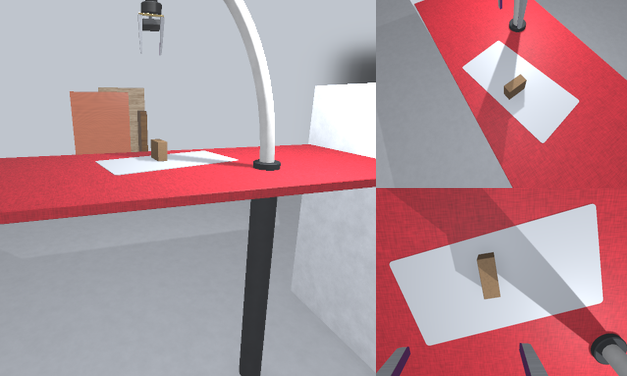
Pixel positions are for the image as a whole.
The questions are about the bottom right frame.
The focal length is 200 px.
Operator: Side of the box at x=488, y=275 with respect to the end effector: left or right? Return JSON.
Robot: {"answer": "right"}
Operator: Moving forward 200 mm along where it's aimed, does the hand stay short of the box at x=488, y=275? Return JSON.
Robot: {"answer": true}
